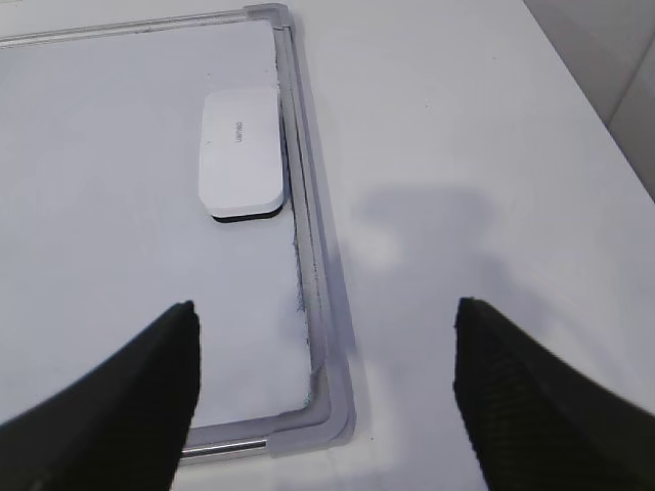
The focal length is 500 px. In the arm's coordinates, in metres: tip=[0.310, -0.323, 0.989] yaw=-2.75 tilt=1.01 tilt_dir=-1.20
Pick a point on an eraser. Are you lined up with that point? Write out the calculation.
Eraser: pixel (243, 152)
Spot straight below the gripper: (308, 462)
Offset right in the image ≈ -0.050 m
Offset up in the image ≈ 0.208 m
Image right, in the arm's axes = (cos(yaw), sin(yaw)) = (cos(-2.75), sin(-2.75)) = (-0.924, -0.382)
Image up, in the arm's axes = (-sin(yaw), cos(yaw)) = (0.382, -0.924)
Move = offset right * image right + offset up * image up = -0.050 * (-0.924, -0.382) + 0.208 * (0.382, -0.924) = (0.126, -0.173) m
Goal = tip + move = (0.310, -0.323) + (0.126, -0.173) = (0.436, -0.496) m
Length of the move = sqrt(0.126^2 + (-0.173)^2) = 0.214 m
Lined up (within 0.02 m)? 0.214 >= 0.02, so no
